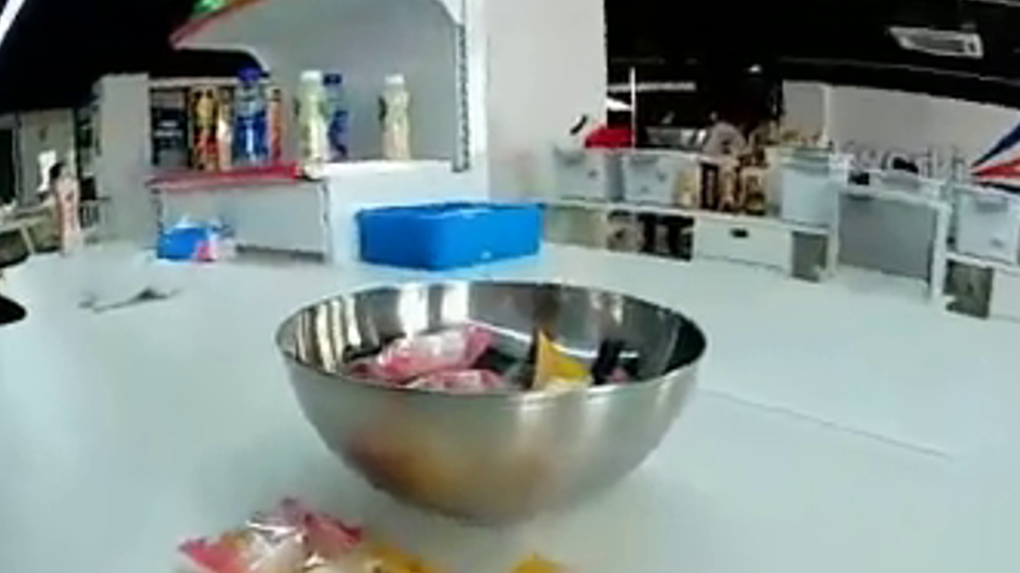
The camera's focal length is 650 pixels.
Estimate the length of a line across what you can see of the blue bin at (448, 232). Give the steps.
True size ≈ 31.3 cm
Opposite edges: (359, 237), (540, 237)
Size in pixels = 540 - 359 = 181 px
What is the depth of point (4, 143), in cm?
598.1
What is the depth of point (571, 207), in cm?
291.5
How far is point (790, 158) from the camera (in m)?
1.927
